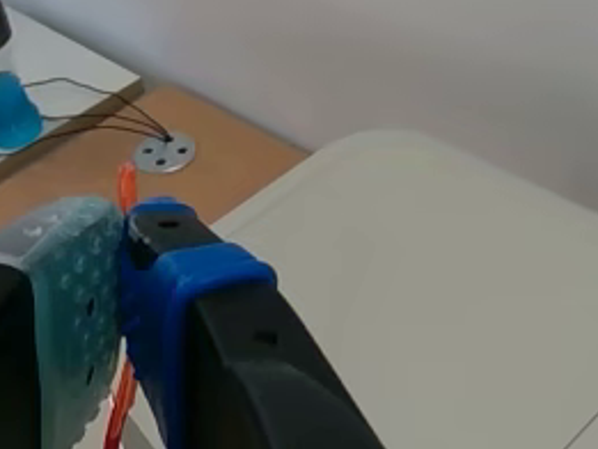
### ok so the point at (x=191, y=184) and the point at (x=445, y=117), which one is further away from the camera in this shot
the point at (x=191, y=184)

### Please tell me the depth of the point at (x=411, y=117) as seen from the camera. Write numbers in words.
eighty-seven centimetres

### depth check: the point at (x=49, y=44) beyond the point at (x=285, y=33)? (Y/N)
Y

